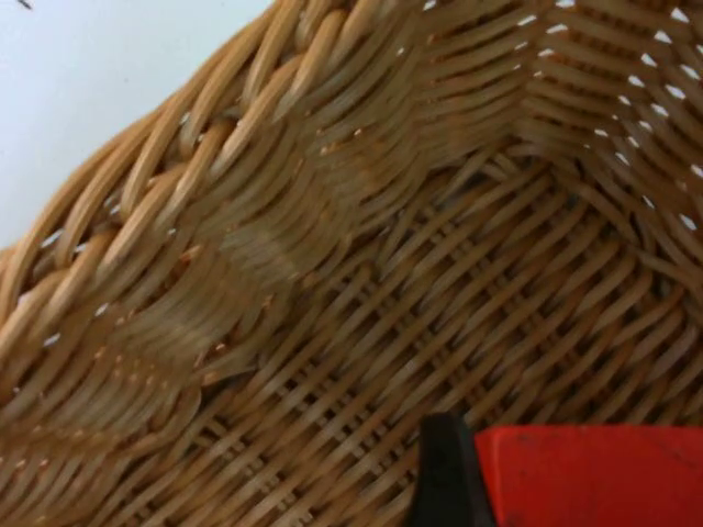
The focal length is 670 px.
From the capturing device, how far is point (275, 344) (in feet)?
0.502

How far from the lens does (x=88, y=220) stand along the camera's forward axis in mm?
102

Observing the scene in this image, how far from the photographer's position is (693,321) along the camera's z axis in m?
0.152

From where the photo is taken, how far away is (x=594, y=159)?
0.149m

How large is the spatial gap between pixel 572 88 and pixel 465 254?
0.136ft

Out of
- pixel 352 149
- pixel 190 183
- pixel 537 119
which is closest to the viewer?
pixel 190 183

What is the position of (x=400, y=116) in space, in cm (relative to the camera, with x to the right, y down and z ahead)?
(1.0, -3.2, 12.8)

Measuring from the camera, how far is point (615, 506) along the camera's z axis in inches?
4.14

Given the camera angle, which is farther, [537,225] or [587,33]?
[537,225]

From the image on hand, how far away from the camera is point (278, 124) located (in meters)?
0.104

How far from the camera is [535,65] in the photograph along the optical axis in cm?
13.6

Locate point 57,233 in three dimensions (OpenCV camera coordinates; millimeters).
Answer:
(-45, -7, 103)

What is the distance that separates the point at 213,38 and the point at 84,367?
95mm

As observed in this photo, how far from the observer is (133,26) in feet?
0.563

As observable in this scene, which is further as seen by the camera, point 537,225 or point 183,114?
point 537,225

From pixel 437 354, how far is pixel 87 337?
0.077 meters

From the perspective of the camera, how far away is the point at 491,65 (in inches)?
5.18

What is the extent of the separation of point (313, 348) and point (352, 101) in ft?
0.204

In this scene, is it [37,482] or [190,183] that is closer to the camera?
[190,183]

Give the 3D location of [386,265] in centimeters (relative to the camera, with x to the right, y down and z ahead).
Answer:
(0.8, -0.4, 15.4)

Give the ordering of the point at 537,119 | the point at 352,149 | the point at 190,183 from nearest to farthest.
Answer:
the point at 190,183, the point at 352,149, the point at 537,119

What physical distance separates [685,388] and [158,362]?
116 millimetres

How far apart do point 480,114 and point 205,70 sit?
0.209ft
